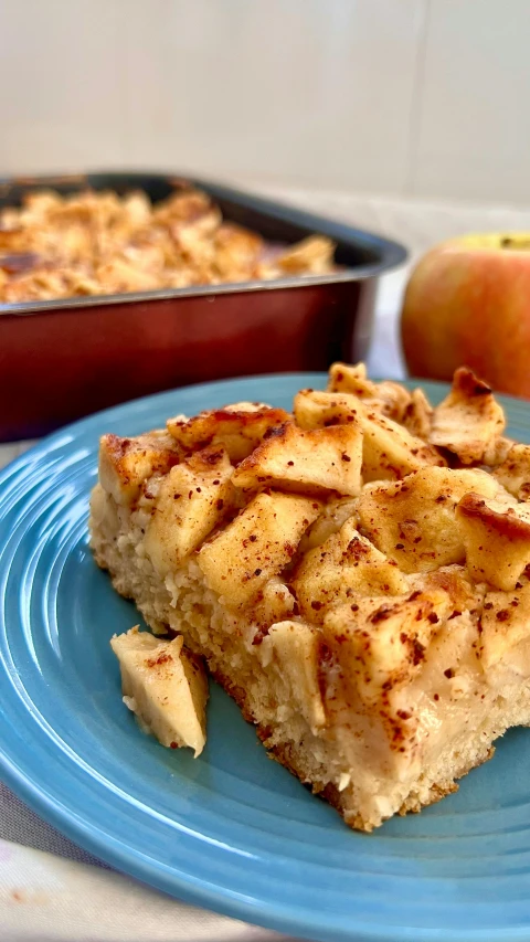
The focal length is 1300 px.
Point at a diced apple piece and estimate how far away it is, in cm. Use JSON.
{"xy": [375, 430], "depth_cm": 22.3}
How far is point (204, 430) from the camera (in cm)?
22.5
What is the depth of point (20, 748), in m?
0.184
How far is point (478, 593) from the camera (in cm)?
19.7
